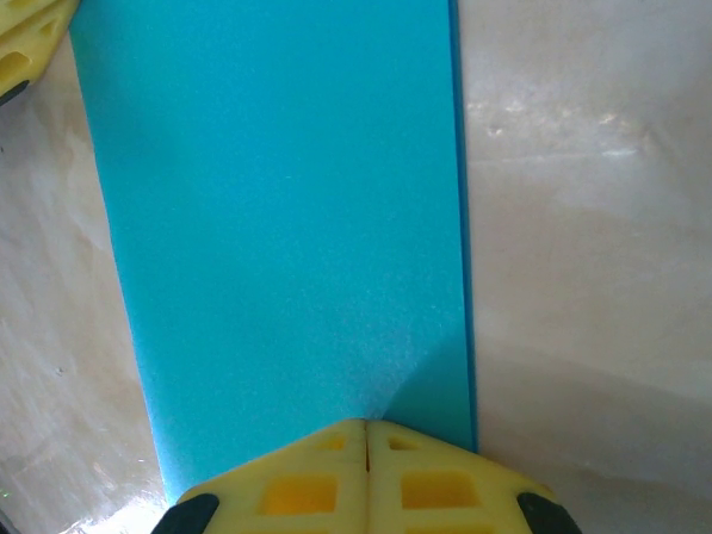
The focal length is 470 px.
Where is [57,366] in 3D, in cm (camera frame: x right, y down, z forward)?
(-11.6, 3.9, 18.3)

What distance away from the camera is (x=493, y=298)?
7.0 cm

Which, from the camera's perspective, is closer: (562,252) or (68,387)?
(562,252)

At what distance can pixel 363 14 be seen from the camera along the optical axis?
0.225 feet

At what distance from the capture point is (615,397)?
64mm

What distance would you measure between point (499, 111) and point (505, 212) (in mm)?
14

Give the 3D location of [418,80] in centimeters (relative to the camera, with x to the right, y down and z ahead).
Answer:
(0.9, -2.7, 6.7)

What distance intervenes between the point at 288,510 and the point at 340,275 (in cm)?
3.9

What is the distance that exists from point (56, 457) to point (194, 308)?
0.534 feet

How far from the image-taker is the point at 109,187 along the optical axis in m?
0.12

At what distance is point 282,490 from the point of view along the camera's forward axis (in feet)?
0.23

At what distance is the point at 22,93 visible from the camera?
136 mm

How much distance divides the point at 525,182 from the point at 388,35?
2.9 centimetres

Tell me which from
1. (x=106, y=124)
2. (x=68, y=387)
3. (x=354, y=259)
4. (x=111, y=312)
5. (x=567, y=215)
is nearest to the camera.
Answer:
(x=567, y=215)

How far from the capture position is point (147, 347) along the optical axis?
0.446 ft

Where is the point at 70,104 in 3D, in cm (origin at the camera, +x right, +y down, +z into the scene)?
(-7.4, -4.3, 12.2)

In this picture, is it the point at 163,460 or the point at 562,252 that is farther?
the point at 163,460

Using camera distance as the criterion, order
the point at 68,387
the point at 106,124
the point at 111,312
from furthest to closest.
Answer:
the point at 68,387, the point at 111,312, the point at 106,124

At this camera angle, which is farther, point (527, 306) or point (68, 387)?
point (68, 387)

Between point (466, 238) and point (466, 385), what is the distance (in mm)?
25

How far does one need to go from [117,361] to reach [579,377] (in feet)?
0.46

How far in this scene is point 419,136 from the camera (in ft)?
0.23

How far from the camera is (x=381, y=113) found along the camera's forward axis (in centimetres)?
7.2
